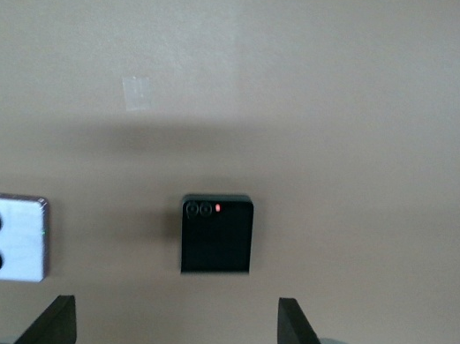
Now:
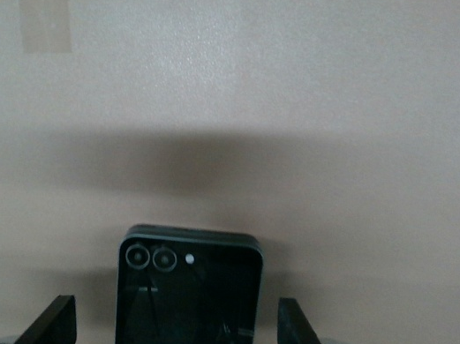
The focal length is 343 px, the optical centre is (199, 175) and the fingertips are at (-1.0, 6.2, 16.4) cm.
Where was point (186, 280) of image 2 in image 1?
[215, 218]
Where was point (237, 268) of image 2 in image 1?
[240, 210]
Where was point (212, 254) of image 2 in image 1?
[227, 204]
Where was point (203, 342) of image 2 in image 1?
[226, 247]
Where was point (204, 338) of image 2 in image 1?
[227, 245]
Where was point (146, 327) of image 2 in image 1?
[196, 242]
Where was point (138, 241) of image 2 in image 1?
[192, 201]
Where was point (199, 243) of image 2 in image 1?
[221, 201]
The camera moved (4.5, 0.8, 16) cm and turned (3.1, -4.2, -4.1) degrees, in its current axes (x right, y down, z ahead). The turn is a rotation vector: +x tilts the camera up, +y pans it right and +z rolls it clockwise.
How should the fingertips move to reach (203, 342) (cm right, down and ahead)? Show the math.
Match in image 1: (226, 247)
Lens distortion: small
Without the rotation = (226, 247) rotated by (-3.1, 4.2, 4.1) degrees = (246, 270)
Disparity in y = 270 − 342 = -72 px
Pixels from centre = 270 − 175 = 95 px
Depth = (focal length × move down − pixels from centre × move ahead) ÷ disparity = (343 × 0.8 − 95 × 16) ÷ (-72) = (274.4 − 1520) ÷ (-72) = -1245.6 ÷ (-72) = 17.3 cm
Right of the camera = (x − centre x) × depth ÷ focal length = (203 − 199) × 17.3 ÷ 343 = 0.2 cm
Down from the camera = (y − centre y) × depth ÷ focal length = (342 − 175) × 17.3 ÷ 343 = 8.4 cm
From the fingertips = (right, down, depth) − fingertips = (0.2, 8.4, 17.3) − (-1.0, 6.2, 16.4) = (1.2, 2.2, 0.9) cm
If I closed now, would that point be between the fingertips? no
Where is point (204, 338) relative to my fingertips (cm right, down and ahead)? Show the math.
Match in image 1: (227, 245)
Lens distortion: small
Without the rotation = (227, 245) rotated by (-3.1, 4.2, 4.1) degrees = (247, 268)
Disparity in y = 268 − 338 = -70 px
Pixels from centre = 268 − 175 = 93 px
Depth = (focal length × move down − pixels from centre × move ahead) ÷ disparity = (343 × 0.8 − 93 × 16) ÷ (-70) = (274.4 − 1488) ÷ (-70) = -1213.6 ÷ (-70) = 17.3 cm
Right of the camera = (x − centre x) × depth ÷ focal length = (204 − 199) × 17.3 ÷ 343 = 0.3 cm
Down from the camera = (y − centre y) × depth ÷ focal length = (338 − 175) × 17.3 ÷ 343 = 8.2 cm
From the fingertips = (right, down, depth) − fingertips = (0.3, 8.2, 17.3) − (-1.0, 6.2, 16.4) = (1.3, 2.0, 0.9) cm
If I closed now, would that point be between the fingertips? no
